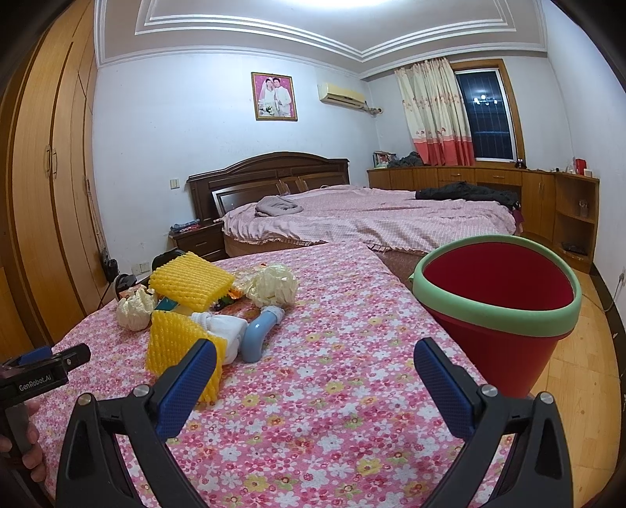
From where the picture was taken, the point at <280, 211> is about 1.71 m away.
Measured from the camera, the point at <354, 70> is 2.78 m away.
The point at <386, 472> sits 0.09 m from the camera.
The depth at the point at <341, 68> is 2.67 m.
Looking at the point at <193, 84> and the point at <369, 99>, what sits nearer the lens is the point at <193, 84>.
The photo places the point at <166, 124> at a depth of 1.62 m.
